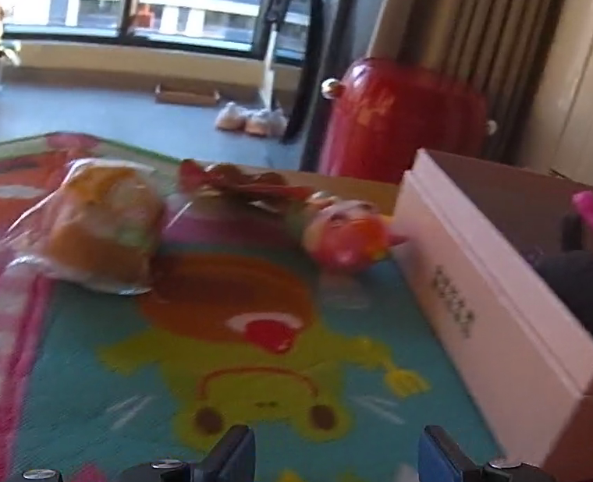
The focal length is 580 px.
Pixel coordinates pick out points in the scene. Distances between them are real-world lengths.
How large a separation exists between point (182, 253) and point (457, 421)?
16.4 centimetres

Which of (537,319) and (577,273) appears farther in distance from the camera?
(577,273)

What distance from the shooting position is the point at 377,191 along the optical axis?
0.465 m

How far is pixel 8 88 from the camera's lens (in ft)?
7.530

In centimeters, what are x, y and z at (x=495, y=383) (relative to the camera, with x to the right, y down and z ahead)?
(8.3, 5.9, 22.8)

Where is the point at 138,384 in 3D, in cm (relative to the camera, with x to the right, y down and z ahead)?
(-6.1, 5.4, 21.5)

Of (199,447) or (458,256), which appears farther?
(458,256)

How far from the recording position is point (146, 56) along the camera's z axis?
2517 mm

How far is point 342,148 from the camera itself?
945mm

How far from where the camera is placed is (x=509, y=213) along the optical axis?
36.1cm

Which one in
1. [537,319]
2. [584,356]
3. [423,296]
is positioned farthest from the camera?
[423,296]

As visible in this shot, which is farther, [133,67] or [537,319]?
[133,67]

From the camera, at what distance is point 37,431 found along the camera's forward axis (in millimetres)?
181

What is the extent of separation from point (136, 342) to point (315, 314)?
0.089 m

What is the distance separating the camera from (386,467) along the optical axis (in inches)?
7.96

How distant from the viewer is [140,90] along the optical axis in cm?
252.4

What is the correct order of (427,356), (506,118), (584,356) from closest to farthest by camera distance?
1. (584,356)
2. (427,356)
3. (506,118)

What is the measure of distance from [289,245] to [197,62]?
7.976ft

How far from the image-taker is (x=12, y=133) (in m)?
1.890

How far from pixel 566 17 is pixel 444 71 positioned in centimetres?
25.4

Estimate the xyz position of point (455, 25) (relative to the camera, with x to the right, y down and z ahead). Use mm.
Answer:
(287, -406, 1008)

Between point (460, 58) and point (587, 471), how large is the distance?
0.959 m

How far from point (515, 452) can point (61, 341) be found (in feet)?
0.623
